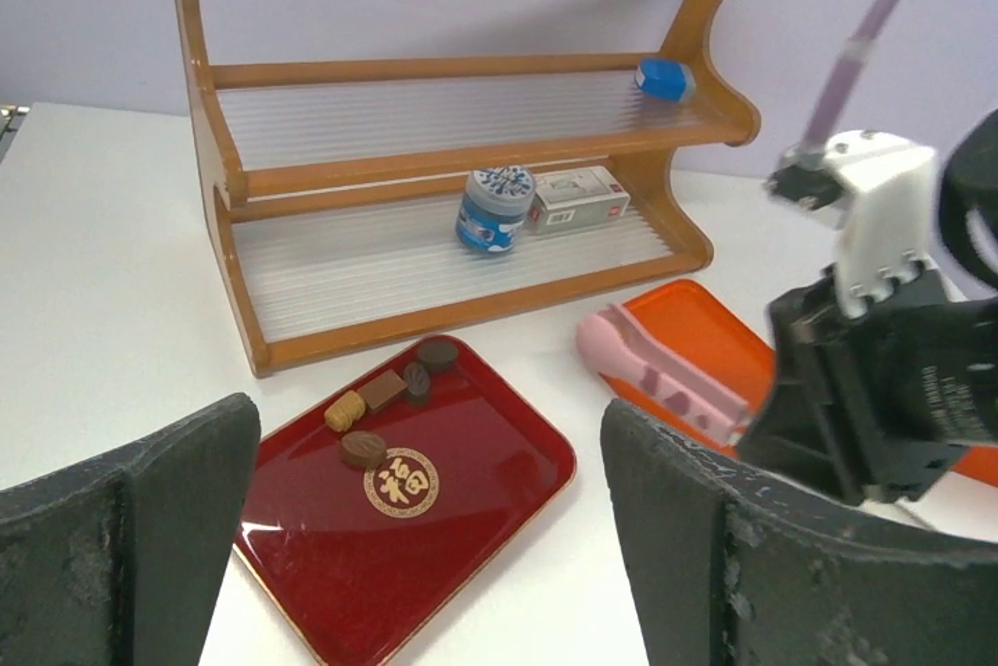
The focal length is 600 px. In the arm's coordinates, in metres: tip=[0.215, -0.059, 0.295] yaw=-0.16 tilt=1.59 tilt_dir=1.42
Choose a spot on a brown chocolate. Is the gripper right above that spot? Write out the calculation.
Brown chocolate: at (361, 444)
Where the gripper would land: (339, 660)
Gap right in the image: about -0.004 m
Gap up in the image: about 0.141 m
Image right, in the arm's axes = (cos(yaw), sin(yaw)) = (cos(-0.16), sin(-0.16)) = (0.987, -0.159)
Image up, in the arm's axes = (-sin(yaw), cos(yaw)) = (0.159, 0.987)
Move = gap right * image right + gap up * image up = -0.004 * (0.987, -0.159) + 0.141 * (0.159, 0.987) = (0.018, 0.140) m
Target = tip + move = (0.215, -0.059) + (0.018, 0.140) = (0.233, 0.081) m
Length of the move = sqrt(0.018^2 + 0.140^2) = 0.141 m
Lined up (within 0.02 m)? 0.141 >= 0.02, so no
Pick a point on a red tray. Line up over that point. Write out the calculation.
Red tray: at (361, 569)
Where the gripper would land: (339, 660)
Gap right in the image: about 0.007 m
Gap up in the image: about 0.055 m
Image right, in the arm's axes = (cos(yaw), sin(yaw)) = (cos(-0.16), sin(-0.16)) = (0.987, -0.159)
Image up, in the arm's axes = (-sin(yaw), cos(yaw)) = (0.159, 0.987)
Move = gap right * image right + gap up * image up = 0.007 * (0.987, -0.159) + 0.055 * (0.159, 0.987) = (0.016, 0.053) m
Target = tip + move = (0.215, -0.059) + (0.016, 0.053) = (0.231, -0.006) m
Length of the move = sqrt(0.016^2 + 0.053^2) = 0.055 m
Already lined up (within 0.02 m)? 0.055 >= 0.02, so no
